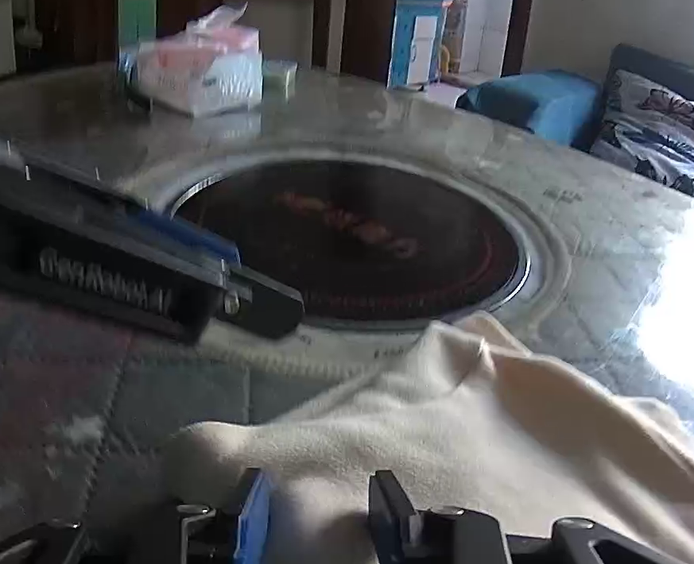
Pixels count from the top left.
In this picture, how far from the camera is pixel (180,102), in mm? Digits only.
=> 562
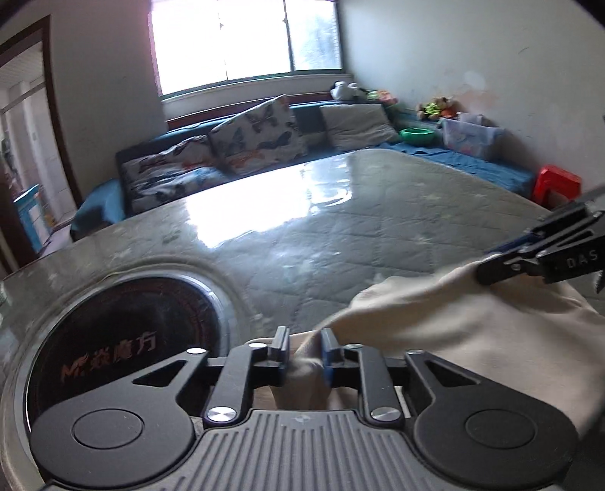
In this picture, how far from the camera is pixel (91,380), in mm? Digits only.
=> 169
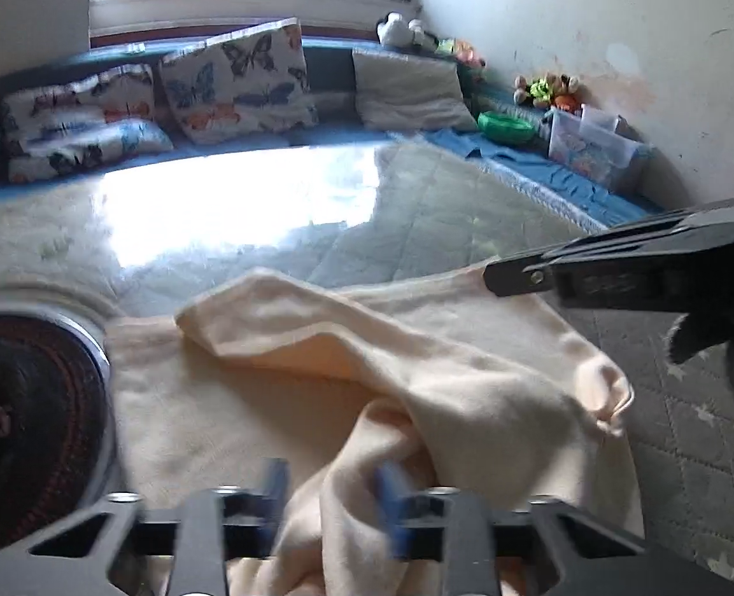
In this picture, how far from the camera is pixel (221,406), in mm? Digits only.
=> 219
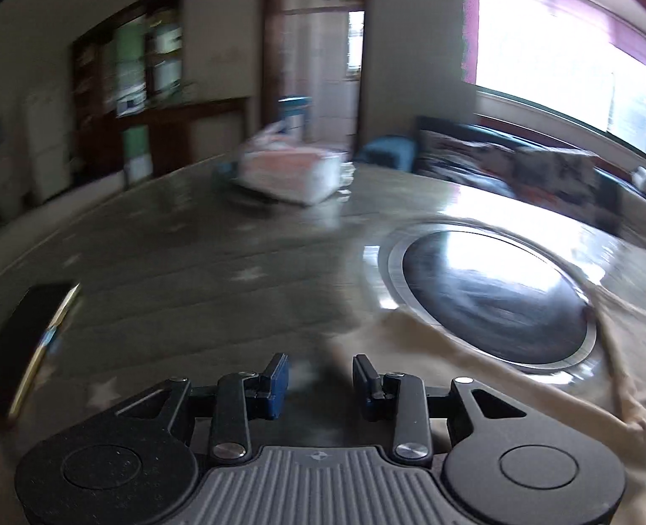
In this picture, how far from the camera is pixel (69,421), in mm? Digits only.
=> 129
